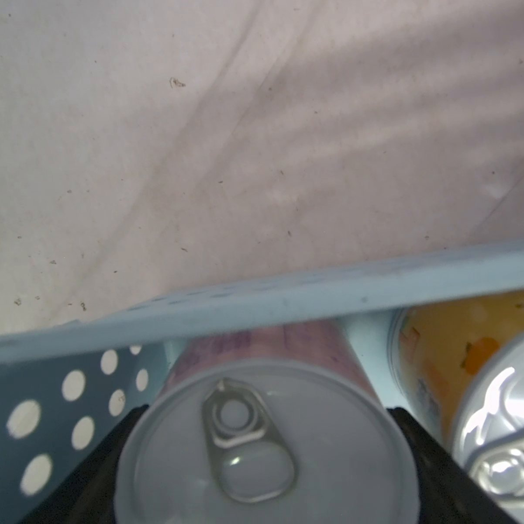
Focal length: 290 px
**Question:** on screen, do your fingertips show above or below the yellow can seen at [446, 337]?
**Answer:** below

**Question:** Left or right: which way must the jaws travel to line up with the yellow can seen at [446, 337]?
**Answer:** right

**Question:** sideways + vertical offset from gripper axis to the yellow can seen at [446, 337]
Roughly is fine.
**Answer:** 54 mm right / 27 mm up

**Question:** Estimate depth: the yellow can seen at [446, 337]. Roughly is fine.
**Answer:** about 90 mm

